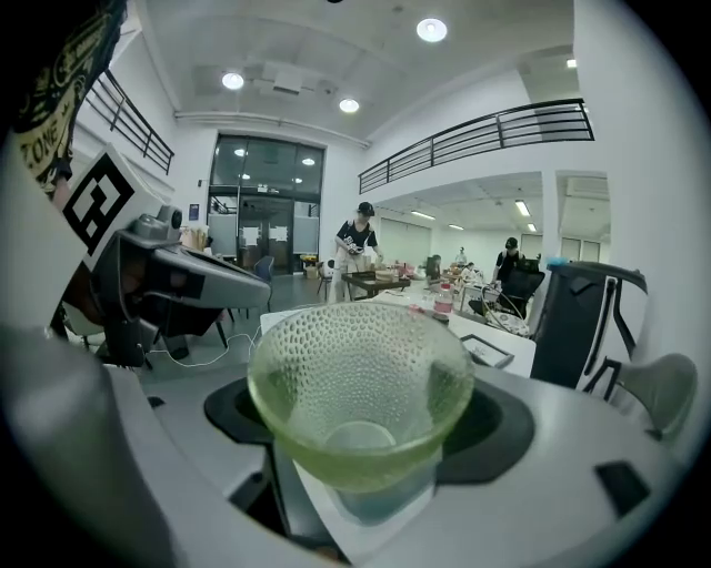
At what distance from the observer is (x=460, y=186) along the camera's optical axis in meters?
2.905

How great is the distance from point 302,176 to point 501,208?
649.5 cm

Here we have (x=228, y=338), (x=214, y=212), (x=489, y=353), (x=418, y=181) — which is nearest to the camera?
(x=489, y=353)

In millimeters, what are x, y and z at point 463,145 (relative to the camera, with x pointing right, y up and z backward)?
(2103, 2716, -2507)

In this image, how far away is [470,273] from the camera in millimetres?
4366

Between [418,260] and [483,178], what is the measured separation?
548.5cm

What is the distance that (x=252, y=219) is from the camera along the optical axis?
5.077 meters

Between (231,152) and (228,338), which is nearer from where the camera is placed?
(228,338)

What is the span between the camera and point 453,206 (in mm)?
4340

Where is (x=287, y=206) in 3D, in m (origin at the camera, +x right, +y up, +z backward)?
(-2.596, 2.684, -5.545)

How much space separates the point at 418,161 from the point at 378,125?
2.693m

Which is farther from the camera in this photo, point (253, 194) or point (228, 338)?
point (253, 194)

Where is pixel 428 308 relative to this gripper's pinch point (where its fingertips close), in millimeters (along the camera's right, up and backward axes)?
(259, -49, -476)

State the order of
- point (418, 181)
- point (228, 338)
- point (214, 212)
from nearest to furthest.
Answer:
point (228, 338) < point (418, 181) < point (214, 212)

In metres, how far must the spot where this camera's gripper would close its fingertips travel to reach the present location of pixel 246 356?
1.817

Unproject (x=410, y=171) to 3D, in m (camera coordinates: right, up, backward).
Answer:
(1.359, 2.895, -3.888)

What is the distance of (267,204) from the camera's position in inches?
204.30

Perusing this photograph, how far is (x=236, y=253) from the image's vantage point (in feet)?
16.304

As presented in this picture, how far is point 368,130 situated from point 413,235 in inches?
185.73

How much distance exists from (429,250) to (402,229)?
5.909ft

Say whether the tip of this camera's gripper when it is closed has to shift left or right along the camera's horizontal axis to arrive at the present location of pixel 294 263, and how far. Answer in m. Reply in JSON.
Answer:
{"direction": "left", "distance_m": 2.405}

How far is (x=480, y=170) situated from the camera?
2.243 m

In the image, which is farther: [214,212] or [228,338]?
[214,212]

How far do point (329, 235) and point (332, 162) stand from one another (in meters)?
2.853

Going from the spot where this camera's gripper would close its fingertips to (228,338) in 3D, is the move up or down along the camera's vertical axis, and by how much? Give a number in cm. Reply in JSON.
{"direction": "down", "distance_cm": 62.2}

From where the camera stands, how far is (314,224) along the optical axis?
615.7 cm

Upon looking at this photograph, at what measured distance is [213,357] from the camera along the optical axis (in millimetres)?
1249
